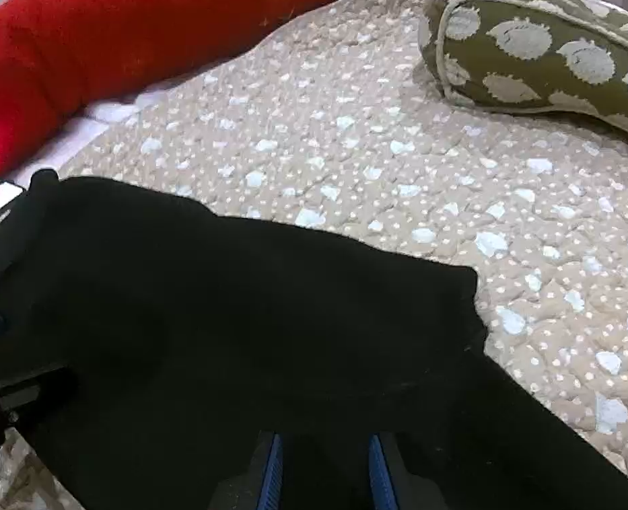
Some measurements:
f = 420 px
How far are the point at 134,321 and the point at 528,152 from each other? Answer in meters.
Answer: 0.268 m
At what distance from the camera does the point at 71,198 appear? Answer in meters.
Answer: 0.232 m
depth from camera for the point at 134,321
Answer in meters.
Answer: 0.171 m
